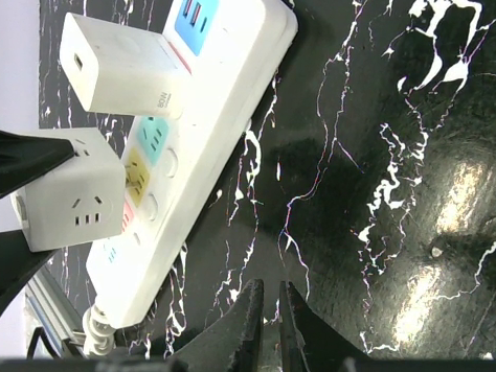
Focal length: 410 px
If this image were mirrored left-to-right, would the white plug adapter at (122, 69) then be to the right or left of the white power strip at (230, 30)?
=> right
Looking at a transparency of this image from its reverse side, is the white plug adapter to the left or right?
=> right
